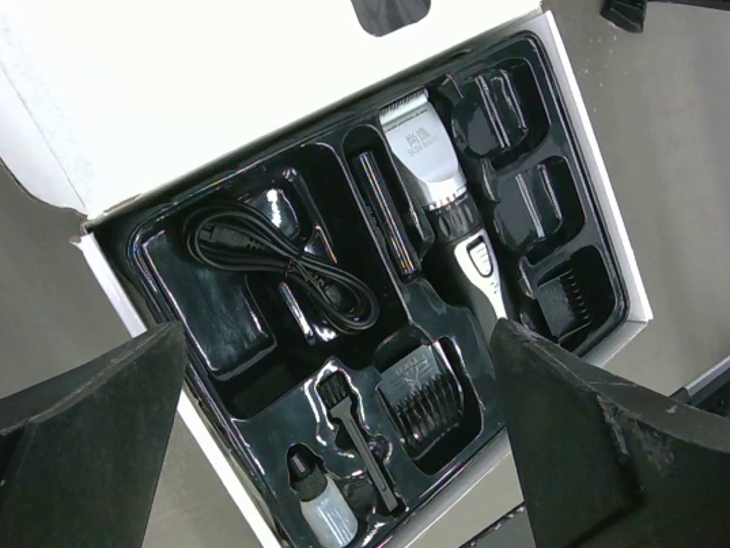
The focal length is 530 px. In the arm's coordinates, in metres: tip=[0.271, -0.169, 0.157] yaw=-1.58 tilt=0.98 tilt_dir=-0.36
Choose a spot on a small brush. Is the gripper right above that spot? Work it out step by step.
Small brush: pixel (333, 389)
Spot straight below the gripper: (221, 310)
Error right in the picture ≈ 0.043 m
Error up in the picture ≈ -0.037 m
Picture right, in the arm's axes = (cos(yaw), sin(yaw)) = (cos(-1.58), sin(-1.58)) = (-0.009, -1.000)
Picture up, in the arm's axes = (-sin(yaw), cos(yaw)) = (1.000, -0.009)
Move = error right × picture right + error up × picture up = 0.043 × (-0.009, -1.000) + (-0.037) × (1.000, -0.009) = (-0.037, -0.043) m
Goal = tip + move = (0.271, -0.169) + (-0.037, -0.043) = (0.234, -0.212) m
Length of the move = √((-0.037)² + (-0.043)²) = 0.057 m
Lined up (within 0.02 m)? 0.057 ≥ 0.02, so no
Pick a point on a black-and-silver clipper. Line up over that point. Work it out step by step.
Black-and-silver clipper: pixel (418, 138)
Spot straight below the gripper: (221, 310)
Error right in the picture ≈ 0.096 m
Error up in the picture ≈ 0.089 m
Picture right, in the arm's axes = (cos(yaw), sin(yaw)) = (cos(-1.58), sin(-1.58)) = (-0.009, -1.000)
Picture up, in the arm's axes = (-sin(yaw), cos(yaw)) = (1.000, -0.009)
Move = error right × picture right + error up × picture up = 0.096 × (-0.009, -1.000) + 0.089 × (1.000, -0.009) = (0.088, -0.097) m
Goal = tip + move = (0.271, -0.169) + (0.088, -0.097) = (0.359, -0.266) m
Length of the move = √(0.088² + (-0.097)²) = 0.131 m
Lined up already (within 0.02 m)? 0.131 ≥ 0.02, so no
